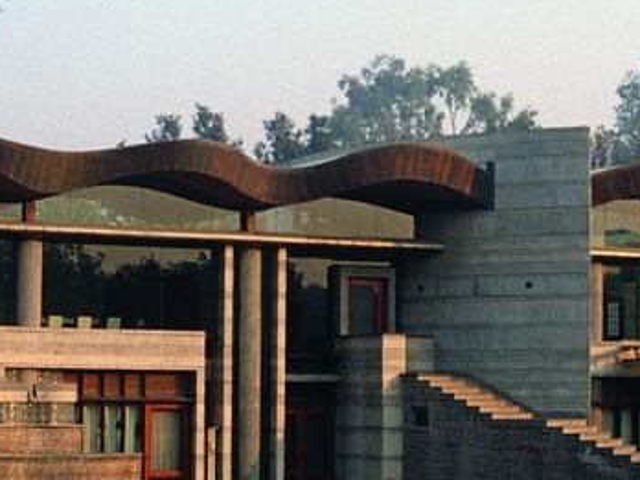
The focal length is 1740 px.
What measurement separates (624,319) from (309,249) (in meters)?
9.74

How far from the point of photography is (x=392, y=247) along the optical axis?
47896mm

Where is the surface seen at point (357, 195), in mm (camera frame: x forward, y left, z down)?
(47600, -1023, -1196)

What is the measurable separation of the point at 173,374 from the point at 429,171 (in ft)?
27.9

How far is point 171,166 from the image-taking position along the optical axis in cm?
4339

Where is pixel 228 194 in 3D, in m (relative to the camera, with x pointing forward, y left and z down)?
(44.98, 2.34, -1.18)

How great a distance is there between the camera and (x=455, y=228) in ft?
158

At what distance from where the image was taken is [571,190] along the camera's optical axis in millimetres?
46962

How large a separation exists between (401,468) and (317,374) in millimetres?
3659

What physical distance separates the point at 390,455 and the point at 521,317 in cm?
521

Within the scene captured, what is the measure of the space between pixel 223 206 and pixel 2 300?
6.27 metres

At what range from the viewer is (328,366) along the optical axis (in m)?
47.7

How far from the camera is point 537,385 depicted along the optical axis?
46674 millimetres

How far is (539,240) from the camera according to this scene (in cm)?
4716

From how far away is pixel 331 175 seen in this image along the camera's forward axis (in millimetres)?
45760

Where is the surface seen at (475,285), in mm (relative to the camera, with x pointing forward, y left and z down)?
(47615, -4231, 1255)

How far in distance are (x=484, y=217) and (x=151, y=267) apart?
9.16m

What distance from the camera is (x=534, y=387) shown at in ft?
153
